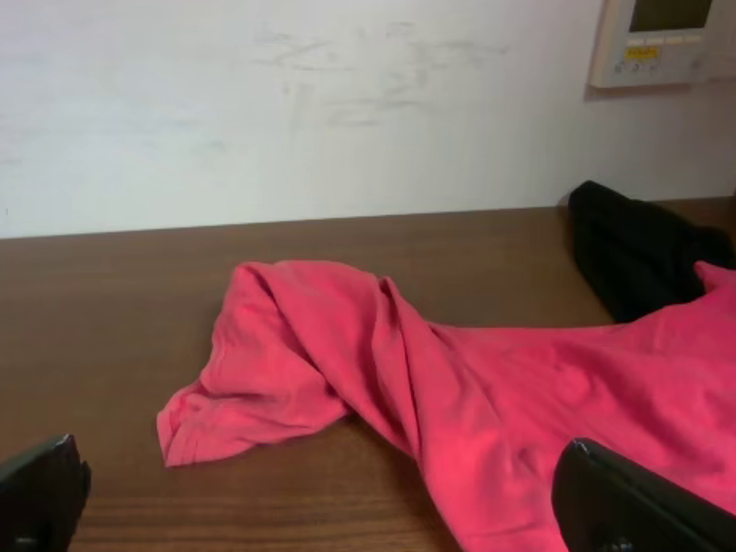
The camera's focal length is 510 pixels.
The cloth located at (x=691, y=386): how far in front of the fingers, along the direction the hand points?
approx. 17.8 centimetres

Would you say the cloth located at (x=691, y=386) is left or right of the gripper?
right

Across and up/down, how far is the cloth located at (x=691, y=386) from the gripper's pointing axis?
right: 22.2 centimetres; down: 11.5 centimetres

